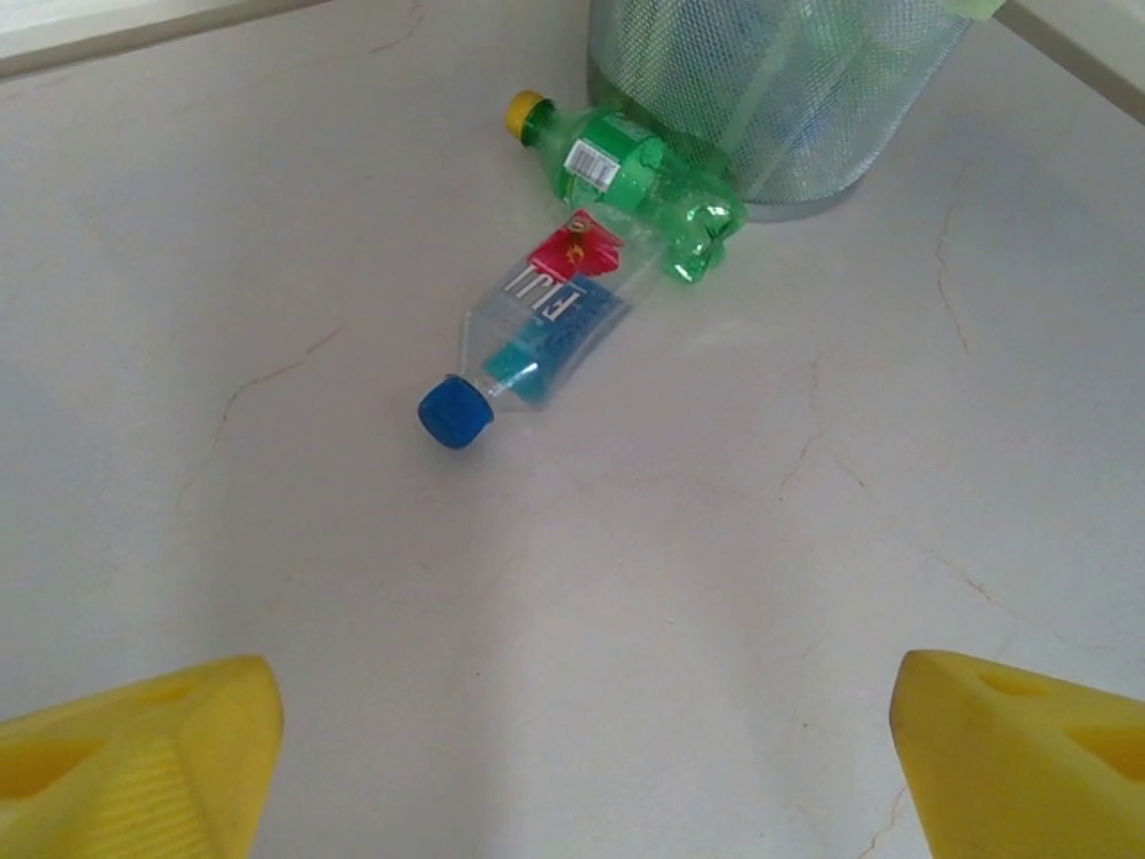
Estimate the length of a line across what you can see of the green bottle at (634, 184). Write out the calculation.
Actual size ≈ 16.0 cm
Edges: (511, 101), (723, 245)
Size in pixels = √((723 - 511)² + (245 - 101)²) = 256 px
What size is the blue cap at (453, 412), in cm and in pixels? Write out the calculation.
Actual size ≈ 3.0 cm
Edges: (432, 434), (477, 389)
Size in pixels = √((477 - 432)² + (434 - 389)²) = 64 px
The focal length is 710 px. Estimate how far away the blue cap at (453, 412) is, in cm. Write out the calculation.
Distance = focal length × actual size / size in pixels = 710 × 3.0 / 64 = 33.3 cm
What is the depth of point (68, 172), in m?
0.422
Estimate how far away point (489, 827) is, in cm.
28.1
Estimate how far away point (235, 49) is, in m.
0.491
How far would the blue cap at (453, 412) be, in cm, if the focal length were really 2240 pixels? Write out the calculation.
Distance = focal length × actual size / size in pixels = 2240 × 3.0 / 64 = 105.0 cm
